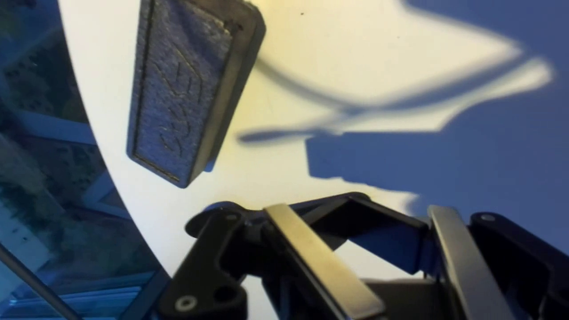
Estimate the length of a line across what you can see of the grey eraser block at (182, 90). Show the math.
Real size: about 5.9 cm
Edges: (133, 86), (239, 96)
Size in the image = sqrt((239 - 133)^2 + (96 - 86)^2) = 106 px
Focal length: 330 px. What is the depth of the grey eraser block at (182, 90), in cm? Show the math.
Depth = focal length * real size / size in the image = 330 * 5.9 / 106 = 18.4 cm
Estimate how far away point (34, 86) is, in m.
1.413
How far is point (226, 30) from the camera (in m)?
0.145
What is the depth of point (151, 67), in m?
0.173
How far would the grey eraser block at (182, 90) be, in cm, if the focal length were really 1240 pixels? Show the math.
Depth = focal length * real size / size in the image = 1240 * 5.9 / 106 = 69.0 cm
